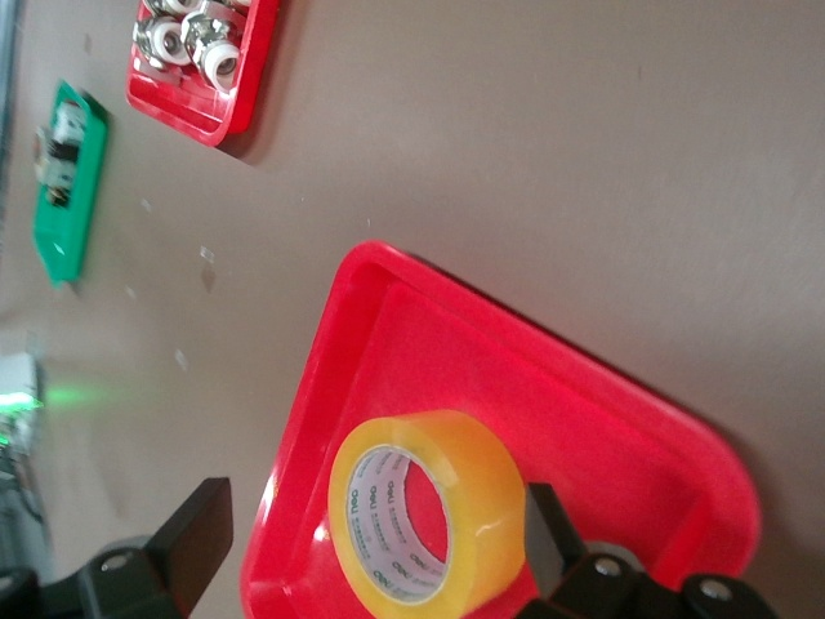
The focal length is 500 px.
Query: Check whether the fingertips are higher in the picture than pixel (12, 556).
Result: Yes.
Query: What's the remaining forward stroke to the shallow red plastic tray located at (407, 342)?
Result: 6.8 inches from the fingertips.
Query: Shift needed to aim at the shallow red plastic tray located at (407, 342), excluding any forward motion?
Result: Needs 0.3 inches right and 0.8 inches up to point at the shallow red plastic tray located at (407, 342).
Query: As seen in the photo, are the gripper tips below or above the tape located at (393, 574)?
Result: In the photo, the gripper tips are above the tape located at (393, 574).
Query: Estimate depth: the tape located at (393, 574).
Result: That's 11.3 inches.
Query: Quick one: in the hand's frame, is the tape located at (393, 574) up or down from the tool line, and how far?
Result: The gripper's vertical error to the tape located at (393, 574), expressed in its own frame, is 4.2 inches down.
